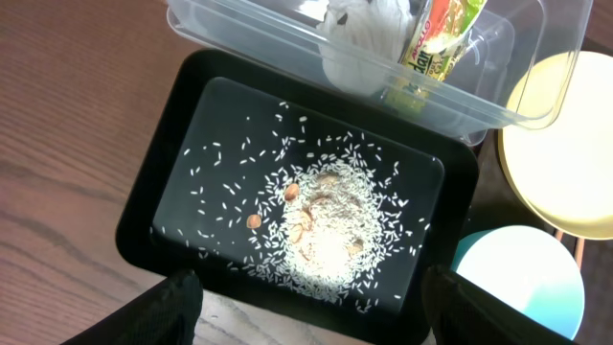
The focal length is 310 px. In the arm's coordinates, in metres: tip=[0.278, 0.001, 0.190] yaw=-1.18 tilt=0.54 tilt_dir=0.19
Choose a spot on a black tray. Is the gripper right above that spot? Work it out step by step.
Black tray: pixel (226, 90)
Where the gripper would land: (283, 224)
Error right in the picture: about -0.056 m
Error up in the picture: about 0.125 m
Picture right, in the arm's axes = (cos(yaw), sin(yaw)) = (cos(-1.18), sin(-1.18)) = (0.381, -0.925)
Picture up, in the arm's axes = (-sin(yaw), cos(yaw)) = (0.925, 0.381)
Move = error right * picture right + error up * picture up = -0.056 * (0.381, -0.925) + 0.125 * (0.925, 0.381) = (0.094, 0.099) m
New position = tip + move = (0.278, 0.001) + (0.094, 0.099) = (0.372, 0.100) m
Length of the move = sqrt(0.094^2 + 0.099^2) = 0.137 m
Lined up (within 0.02 m)? 0.137 >= 0.02, so no
